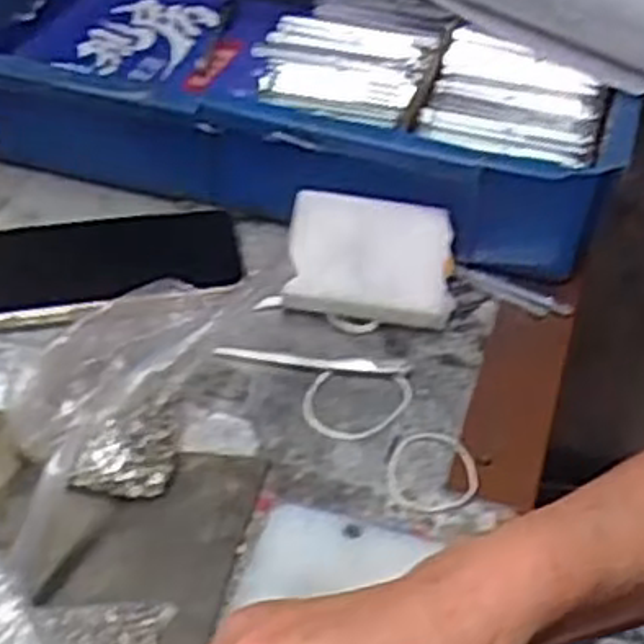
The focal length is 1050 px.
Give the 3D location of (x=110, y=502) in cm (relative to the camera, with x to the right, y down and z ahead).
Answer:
(-8.6, 7.3, 43.6)

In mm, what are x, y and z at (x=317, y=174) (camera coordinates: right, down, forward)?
(-2, -75, 533)

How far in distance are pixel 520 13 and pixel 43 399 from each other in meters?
0.33

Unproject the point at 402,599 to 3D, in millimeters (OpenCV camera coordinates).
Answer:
(24, 83, 317)

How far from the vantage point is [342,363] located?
501mm

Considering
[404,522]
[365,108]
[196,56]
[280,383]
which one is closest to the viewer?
[404,522]

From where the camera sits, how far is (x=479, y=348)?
513mm

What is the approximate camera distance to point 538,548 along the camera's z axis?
1.091 feet

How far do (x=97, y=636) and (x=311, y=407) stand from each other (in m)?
0.15

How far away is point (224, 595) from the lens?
0.41m

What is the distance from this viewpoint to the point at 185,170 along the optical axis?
57.0cm

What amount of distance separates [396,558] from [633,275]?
117.1 cm

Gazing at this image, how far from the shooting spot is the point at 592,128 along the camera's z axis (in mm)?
544

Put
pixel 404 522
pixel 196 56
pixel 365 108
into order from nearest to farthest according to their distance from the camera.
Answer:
1. pixel 404 522
2. pixel 365 108
3. pixel 196 56

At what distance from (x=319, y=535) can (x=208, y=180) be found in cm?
22.9

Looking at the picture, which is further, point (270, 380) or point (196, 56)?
point (196, 56)

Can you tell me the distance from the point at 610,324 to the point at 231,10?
86.1 cm

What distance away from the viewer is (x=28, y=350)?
50.6 cm

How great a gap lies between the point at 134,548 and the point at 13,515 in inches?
2.08

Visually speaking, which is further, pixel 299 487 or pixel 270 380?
pixel 270 380

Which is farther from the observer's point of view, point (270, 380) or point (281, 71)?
point (281, 71)

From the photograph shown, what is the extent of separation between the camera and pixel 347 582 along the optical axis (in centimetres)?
41.4

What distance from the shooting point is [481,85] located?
57.9 centimetres
